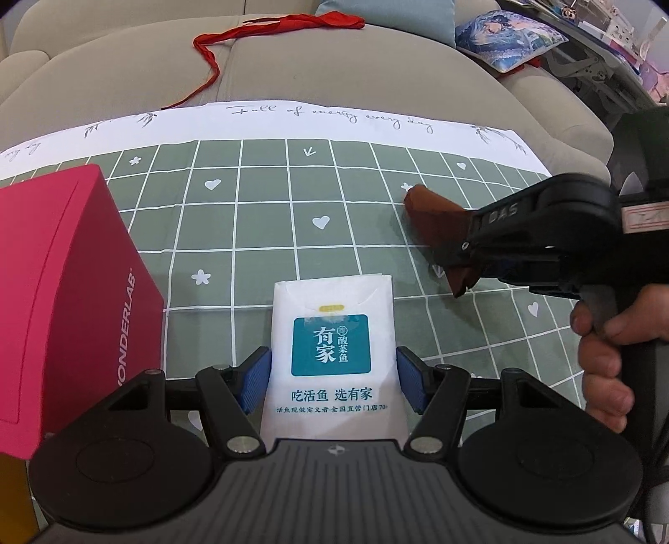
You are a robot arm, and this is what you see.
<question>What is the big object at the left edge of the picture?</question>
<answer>It is a pinkish-red box with WONDERLAB printed on its side.</answer>
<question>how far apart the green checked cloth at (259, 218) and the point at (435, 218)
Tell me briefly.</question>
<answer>Straight line: 14.0 centimetres.</answer>
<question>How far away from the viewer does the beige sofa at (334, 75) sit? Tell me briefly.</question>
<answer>43.2 centimetres, roughly.</answer>
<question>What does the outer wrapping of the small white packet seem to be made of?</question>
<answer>It seems to be made of thin, flexible plastic.</answer>
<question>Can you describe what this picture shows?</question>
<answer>A black gripper is around a small white packet with a teal label on a green checked cloth, with a red box to the left, a hand holding another black device to the right, and a beige sofa behind.</answer>
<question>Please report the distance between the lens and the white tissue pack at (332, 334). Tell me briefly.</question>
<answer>I'd estimate 14.8 centimetres.</answer>
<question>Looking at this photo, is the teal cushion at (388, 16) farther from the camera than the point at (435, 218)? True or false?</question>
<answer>true</answer>
